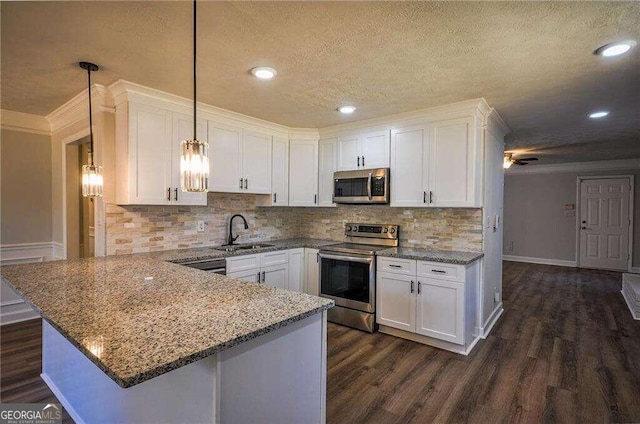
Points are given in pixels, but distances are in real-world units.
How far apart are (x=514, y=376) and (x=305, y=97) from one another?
2937mm

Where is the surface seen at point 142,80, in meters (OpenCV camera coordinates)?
(-1.43, -1.06, 2.70)

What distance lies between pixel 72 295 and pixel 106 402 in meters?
0.62

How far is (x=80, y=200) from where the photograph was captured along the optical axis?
4.05 meters

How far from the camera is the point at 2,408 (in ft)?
6.64

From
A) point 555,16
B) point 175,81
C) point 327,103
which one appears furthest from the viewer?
point 327,103

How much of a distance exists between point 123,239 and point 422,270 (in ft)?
9.28

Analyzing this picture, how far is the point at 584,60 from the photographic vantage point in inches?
88.7

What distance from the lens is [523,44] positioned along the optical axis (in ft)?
6.69

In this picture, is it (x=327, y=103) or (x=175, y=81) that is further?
(x=327, y=103)

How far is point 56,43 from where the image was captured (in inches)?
81.2

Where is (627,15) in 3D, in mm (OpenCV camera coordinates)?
(1593, -1018, 1732)

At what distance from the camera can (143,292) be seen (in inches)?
66.8

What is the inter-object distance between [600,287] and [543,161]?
2.73m

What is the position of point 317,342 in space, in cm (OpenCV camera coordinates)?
(-1, 61, 156)

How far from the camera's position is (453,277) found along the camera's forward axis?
3.03 m

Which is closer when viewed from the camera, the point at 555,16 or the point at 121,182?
the point at 555,16

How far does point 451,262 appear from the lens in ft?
9.88

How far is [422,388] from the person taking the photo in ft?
8.14

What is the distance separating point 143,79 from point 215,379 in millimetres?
2488

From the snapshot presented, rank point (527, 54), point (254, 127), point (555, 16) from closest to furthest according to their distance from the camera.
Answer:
point (555, 16)
point (527, 54)
point (254, 127)

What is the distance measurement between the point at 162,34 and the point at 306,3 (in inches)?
35.6

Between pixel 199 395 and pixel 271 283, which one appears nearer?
pixel 199 395
